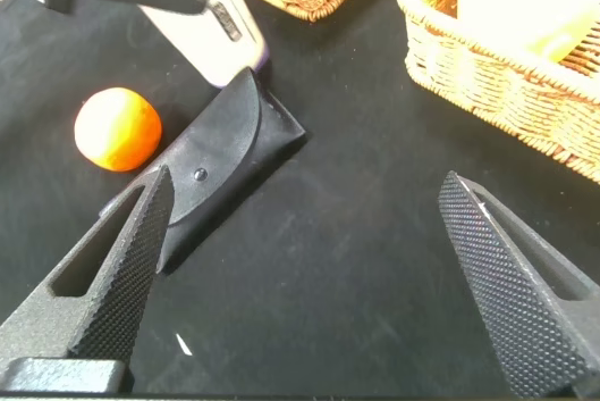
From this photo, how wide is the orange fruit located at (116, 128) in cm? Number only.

7.4

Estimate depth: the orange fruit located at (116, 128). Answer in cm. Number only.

31.4

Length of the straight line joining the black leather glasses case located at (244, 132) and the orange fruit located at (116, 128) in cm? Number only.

11.9

